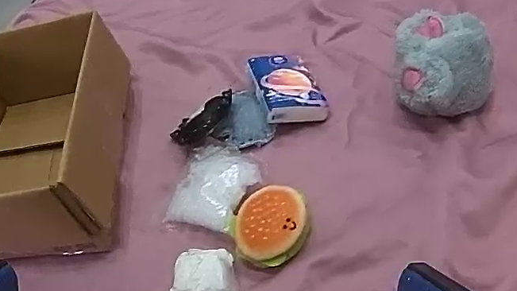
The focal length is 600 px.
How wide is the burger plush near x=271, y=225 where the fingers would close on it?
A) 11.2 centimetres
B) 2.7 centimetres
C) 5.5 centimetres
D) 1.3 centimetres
C)
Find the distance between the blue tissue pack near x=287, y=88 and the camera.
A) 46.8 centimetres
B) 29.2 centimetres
A)
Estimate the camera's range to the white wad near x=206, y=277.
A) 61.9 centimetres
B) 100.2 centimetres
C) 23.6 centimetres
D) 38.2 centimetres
D)
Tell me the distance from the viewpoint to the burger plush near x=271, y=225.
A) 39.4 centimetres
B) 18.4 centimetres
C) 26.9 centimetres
A)
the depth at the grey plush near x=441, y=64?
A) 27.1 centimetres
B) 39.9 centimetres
B)
